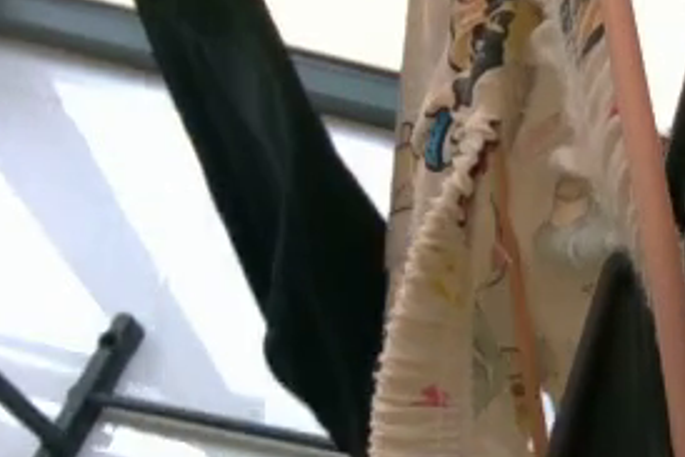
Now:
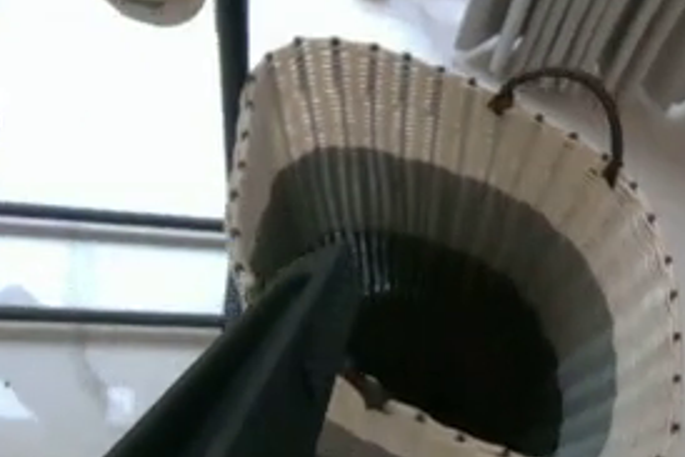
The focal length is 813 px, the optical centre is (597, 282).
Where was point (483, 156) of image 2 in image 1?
out of view
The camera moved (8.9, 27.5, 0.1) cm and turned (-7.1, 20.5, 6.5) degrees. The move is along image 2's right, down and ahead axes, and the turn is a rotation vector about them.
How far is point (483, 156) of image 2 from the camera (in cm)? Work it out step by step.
In image 1: out of view, so can't triangulate
Depth by eye ≈ 131.6 cm
